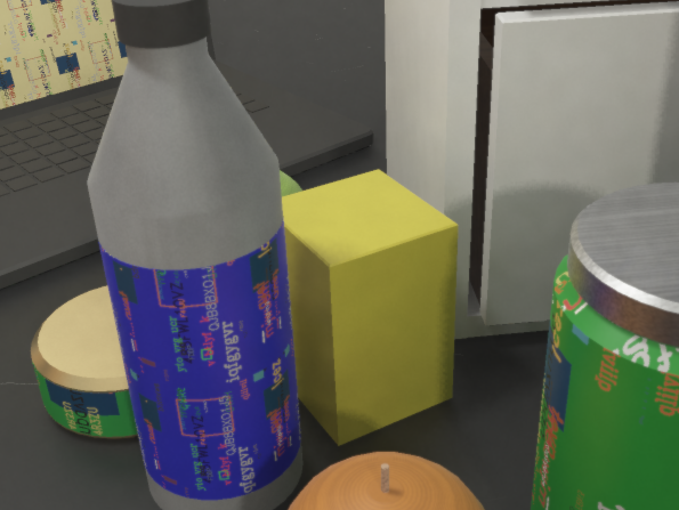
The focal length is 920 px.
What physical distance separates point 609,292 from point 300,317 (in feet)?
0.550

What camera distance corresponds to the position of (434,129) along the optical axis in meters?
0.438

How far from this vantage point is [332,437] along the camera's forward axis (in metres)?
0.409

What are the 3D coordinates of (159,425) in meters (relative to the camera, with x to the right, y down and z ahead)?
(-0.068, 0.064, 0.347)

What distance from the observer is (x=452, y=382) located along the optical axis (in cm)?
42.5

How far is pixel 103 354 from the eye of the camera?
16.25 inches

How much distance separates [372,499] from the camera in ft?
0.938

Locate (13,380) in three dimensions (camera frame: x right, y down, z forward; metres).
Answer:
(-0.161, 0.062, 0.455)

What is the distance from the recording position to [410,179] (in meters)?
0.528

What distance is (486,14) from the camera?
22.64 inches

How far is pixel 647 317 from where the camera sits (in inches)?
10.08

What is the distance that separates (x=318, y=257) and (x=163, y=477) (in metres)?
0.107

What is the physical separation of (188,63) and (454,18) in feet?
0.447

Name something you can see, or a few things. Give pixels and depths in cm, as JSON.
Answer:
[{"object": "jar", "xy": [673, 398], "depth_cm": 25.9}, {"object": "box", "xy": [370, 302], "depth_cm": 37.6}, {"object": "laptop", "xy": [33, 95], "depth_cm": 72.3}, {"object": "bottle", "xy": [196, 268], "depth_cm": 30.6}]
